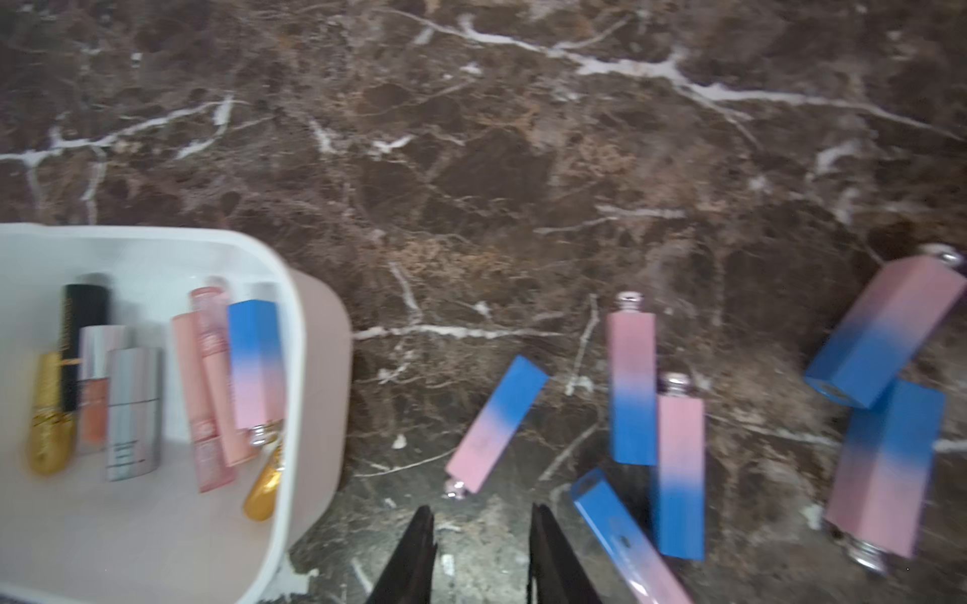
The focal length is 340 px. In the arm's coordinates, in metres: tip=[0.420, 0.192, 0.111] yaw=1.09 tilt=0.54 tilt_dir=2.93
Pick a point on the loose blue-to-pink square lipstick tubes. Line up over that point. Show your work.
Loose blue-to-pink square lipstick tubes: at (497, 423)
Where the gripper would land: (506, 416)
Offset right in the picture: about -0.004 m
Offset up in the picture: about -0.003 m
Picture right, in the arm's axes = (cos(yaw), sin(yaw)) = (cos(1.09), sin(1.09)) = (0.462, 0.887)
Picture up, in the arm's axes = (-sin(yaw), cos(yaw)) = (-0.887, 0.462)
Move = offset right * picture right + offset up * picture up = -0.004 * (0.462, 0.887) + (-0.003) * (-0.887, 0.462) = (0.001, -0.005) m
Goal = tip + move = (0.420, 0.192) + (0.001, -0.005) = (0.421, 0.187) m
Length of the move = sqrt(0.001^2 + (-0.005)^2) = 0.005 m
Lined up to begin with (within 0.02 m)? 0.005 < 0.02, so yes
